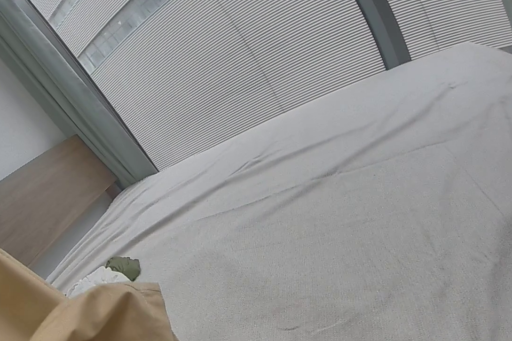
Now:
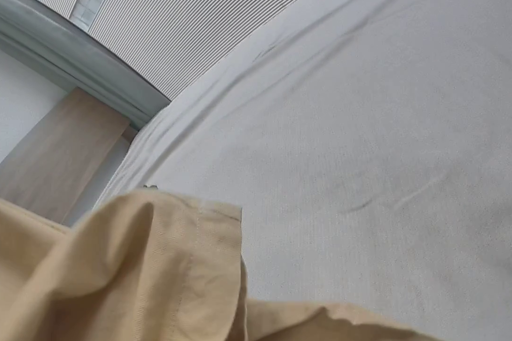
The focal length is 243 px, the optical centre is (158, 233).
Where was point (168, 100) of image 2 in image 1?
[155, 169]
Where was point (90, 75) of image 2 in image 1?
[91, 129]
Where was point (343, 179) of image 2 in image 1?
[285, 306]
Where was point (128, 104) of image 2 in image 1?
[118, 163]
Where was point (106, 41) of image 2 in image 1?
[114, 101]
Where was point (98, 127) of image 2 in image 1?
[87, 178]
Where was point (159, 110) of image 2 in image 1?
[145, 177]
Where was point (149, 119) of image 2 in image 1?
[134, 182]
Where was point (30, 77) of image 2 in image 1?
[35, 112]
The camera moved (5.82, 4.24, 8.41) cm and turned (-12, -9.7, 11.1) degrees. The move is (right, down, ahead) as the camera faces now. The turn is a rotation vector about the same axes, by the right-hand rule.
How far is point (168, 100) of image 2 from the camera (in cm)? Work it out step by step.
In image 1: (155, 169)
Lens distortion: too large to triangulate
Depth by eye ≈ 120.3 cm
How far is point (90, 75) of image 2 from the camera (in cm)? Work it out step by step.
In image 1: (91, 129)
Lens distortion: too large to triangulate
Depth by eye ≈ 113.5 cm
